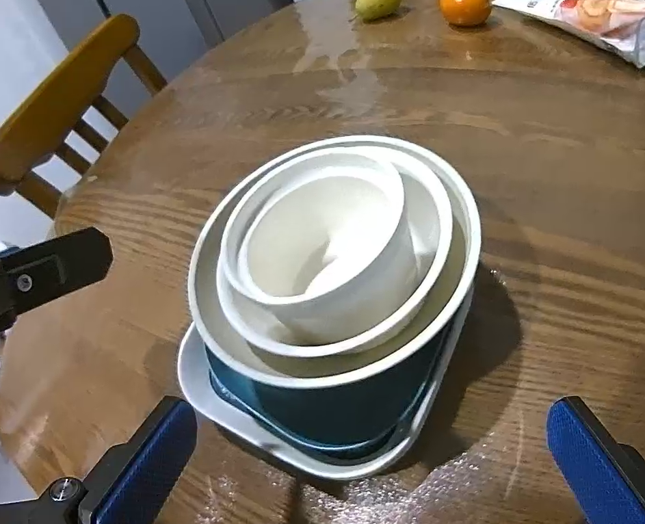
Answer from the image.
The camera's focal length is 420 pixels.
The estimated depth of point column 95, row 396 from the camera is 28 centimeters.
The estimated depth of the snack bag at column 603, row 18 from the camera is 29 centimeters.
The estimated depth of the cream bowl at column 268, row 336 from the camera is 18 centimeters.
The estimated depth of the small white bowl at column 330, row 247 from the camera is 21 centimeters.
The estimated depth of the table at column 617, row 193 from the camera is 23 centimeters.
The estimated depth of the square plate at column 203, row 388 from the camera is 23 centimeters.
